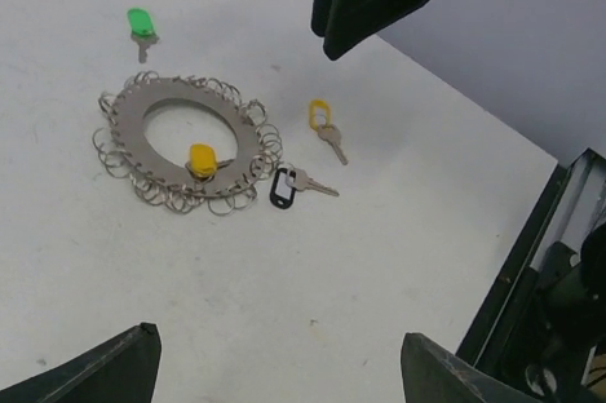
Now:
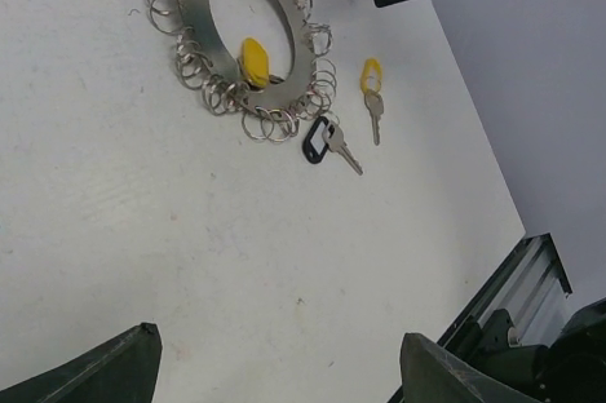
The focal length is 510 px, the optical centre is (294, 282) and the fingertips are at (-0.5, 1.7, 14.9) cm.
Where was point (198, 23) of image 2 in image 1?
[143, 158]
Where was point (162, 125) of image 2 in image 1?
[143, 242]
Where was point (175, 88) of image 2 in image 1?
[144, 211]
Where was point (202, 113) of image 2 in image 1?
[173, 218]
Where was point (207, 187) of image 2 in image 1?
[195, 269]
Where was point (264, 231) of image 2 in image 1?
[258, 280]
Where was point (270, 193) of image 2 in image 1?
[253, 248]
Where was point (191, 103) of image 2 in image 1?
[162, 215]
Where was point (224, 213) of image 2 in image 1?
[216, 282]
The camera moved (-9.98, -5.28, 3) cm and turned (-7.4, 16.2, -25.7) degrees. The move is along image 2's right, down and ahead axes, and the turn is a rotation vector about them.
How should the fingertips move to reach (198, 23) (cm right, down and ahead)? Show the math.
Same point in image 1: (143, 158)
Lens distortion: small
With the camera's turn undone = (143, 158) rotated by (7.4, -16.2, 25.7) degrees = (61, -32)
Disparity in x = 61 − 198 = -137 px
Pixels from centre = 61 − 294 = -233 px
Depth = (focal length × move right − pixels from centre × move ahead) / disparity = (510 × (-9.98) − (-233) × 3) / (-137) = (-5089.8 − (-699)) / (-137) = -4390.8 / (-137) = 32.0 cm
Right of the camera ≈ -6.1 cm
Down from the camera ≈ -16.4 cm
Offset = (right, down, depth) − fingertips = (-6.1, -16.4, 32.0) − (-0.5, 1.7, 14.9) = (-5.6, -18.1, 17.1) cm
Would the fingertips close on that exact spot? no
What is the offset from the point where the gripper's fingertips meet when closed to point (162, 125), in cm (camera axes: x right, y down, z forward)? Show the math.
Same point in image 1: (143, 242)
Lens distortion: small
With the camera's turn undone = (143, 242) rotated by (7.4, -16.2, 25.7) degrees = (20, 59)
Disparity in x = 20 − 162 = -142 px
Pixels from centre = 20 − 294 = -274 px
Depth = (focal length × move right − pixels from centre × move ahead) / disparity = (510 × (-9.98) − (-274) × 3) / (-142) = (-5089.8 − (-822)) / (-142) = -4267.8 / (-142) = 30.1 cm
Right of the camera = (x − centre x) × depth / focal length = (162 − 294) × 30.1 / 510 = -7.8 cm
Down from the camera = (y − centre y) × depth / focal length = (125 − 282) × 30.1 / 510 = -9.3 cm
Offset = (right, down, depth) − fingertips = (-7.8, -9.3, 30.1) − (-0.5, 1.7, 14.9) = (-7.3, -11.0, 15.2) cm
Would the fingertips close on that exact spot? no
